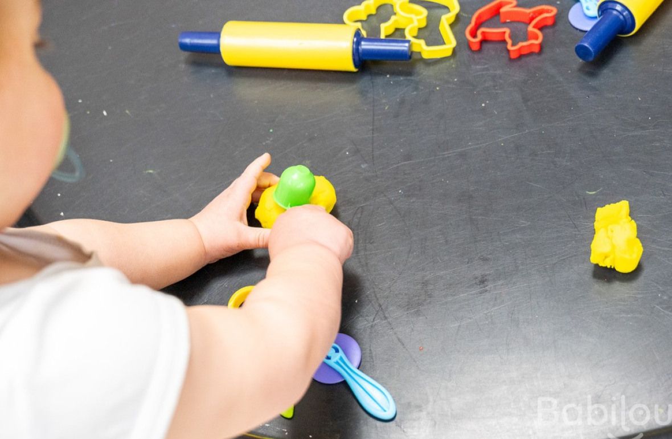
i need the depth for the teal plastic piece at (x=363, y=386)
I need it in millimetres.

718 millimetres.

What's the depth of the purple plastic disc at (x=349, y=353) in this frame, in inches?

28.9 inches.

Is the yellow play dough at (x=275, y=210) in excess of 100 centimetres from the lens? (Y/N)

N.

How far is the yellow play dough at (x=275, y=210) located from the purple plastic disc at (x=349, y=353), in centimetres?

13.3 centimetres.

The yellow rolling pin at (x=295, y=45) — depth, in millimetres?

908 millimetres.

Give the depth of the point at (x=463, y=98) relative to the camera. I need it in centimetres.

87.5 centimetres.

